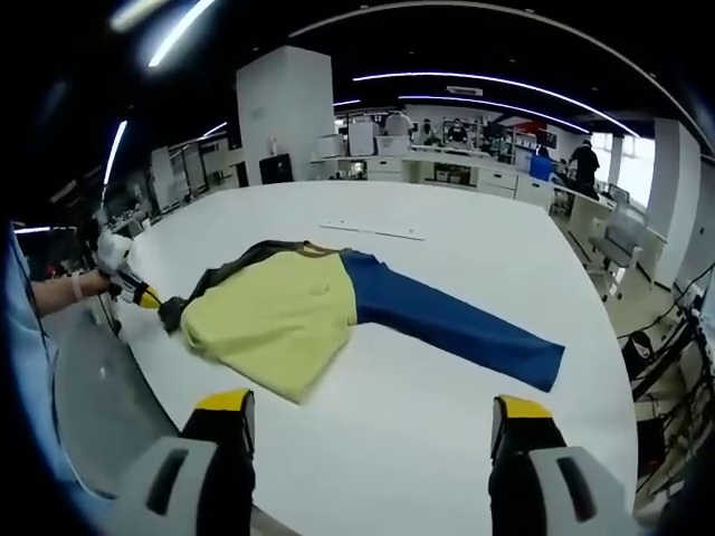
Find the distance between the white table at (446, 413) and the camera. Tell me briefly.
Depth: 21.8 centimetres.
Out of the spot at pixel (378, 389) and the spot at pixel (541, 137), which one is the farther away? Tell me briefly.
The more distant is the spot at pixel (541, 137).
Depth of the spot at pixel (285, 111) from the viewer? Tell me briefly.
The depth is 226.1 centimetres.
